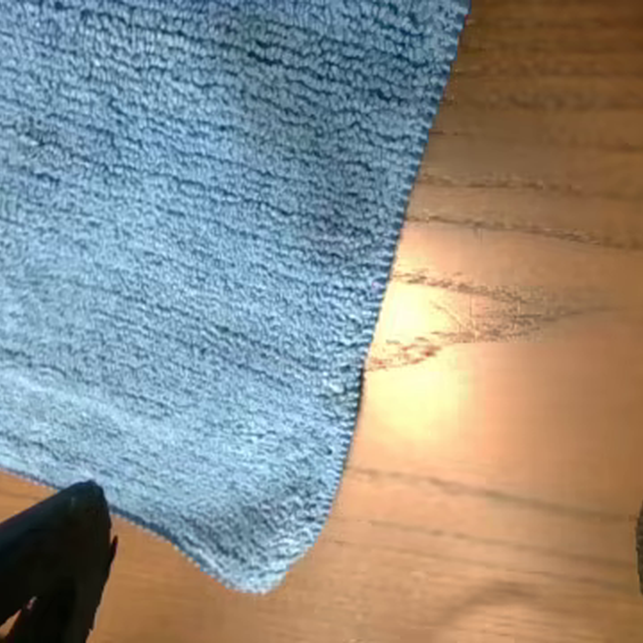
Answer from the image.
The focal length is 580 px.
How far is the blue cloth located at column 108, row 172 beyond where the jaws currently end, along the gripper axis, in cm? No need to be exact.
6 centimeters
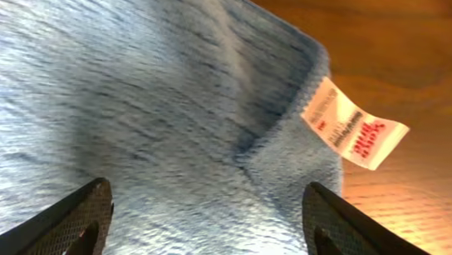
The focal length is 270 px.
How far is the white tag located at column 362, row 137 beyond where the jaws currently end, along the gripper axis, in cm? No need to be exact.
4 centimeters
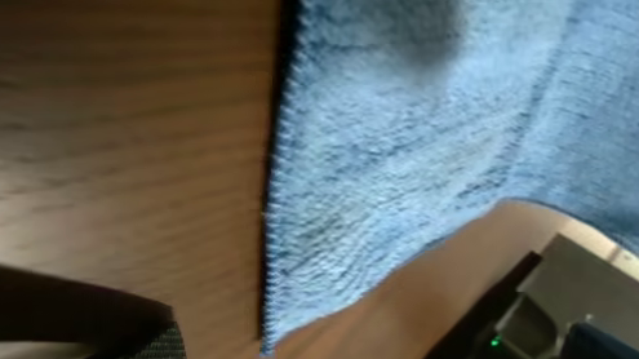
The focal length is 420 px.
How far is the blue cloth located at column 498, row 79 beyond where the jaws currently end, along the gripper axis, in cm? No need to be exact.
9 centimeters
